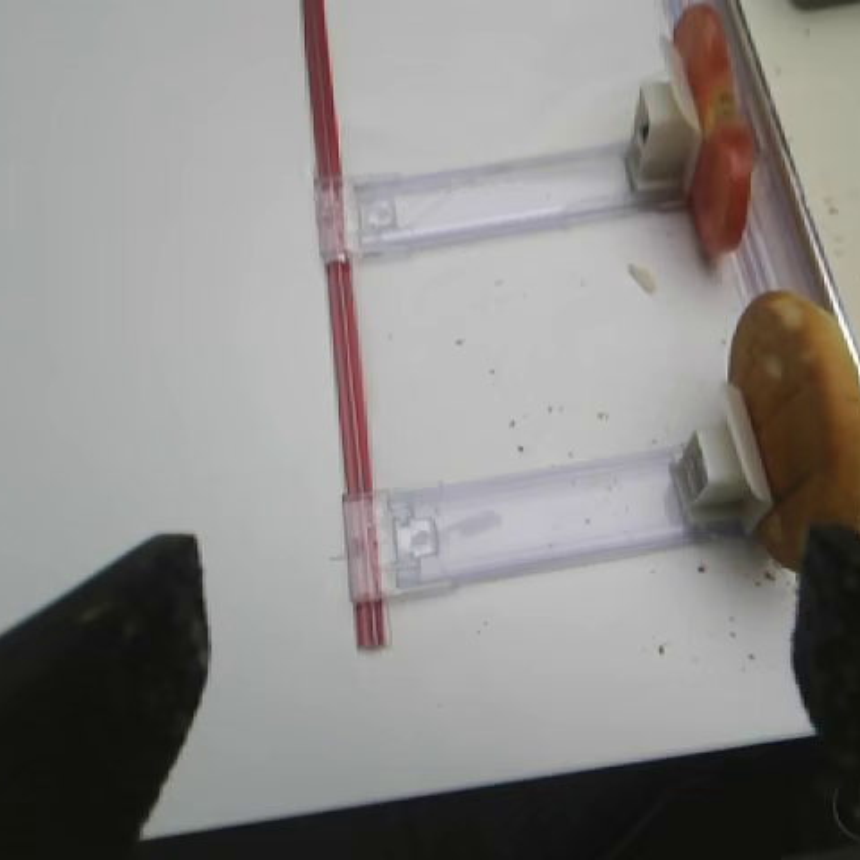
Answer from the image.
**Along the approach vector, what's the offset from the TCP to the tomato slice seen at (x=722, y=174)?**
216 millimetres.

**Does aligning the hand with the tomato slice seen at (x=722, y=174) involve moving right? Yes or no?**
Yes.

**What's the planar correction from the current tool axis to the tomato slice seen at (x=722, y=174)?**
Right 82 millimetres / up 27 millimetres.

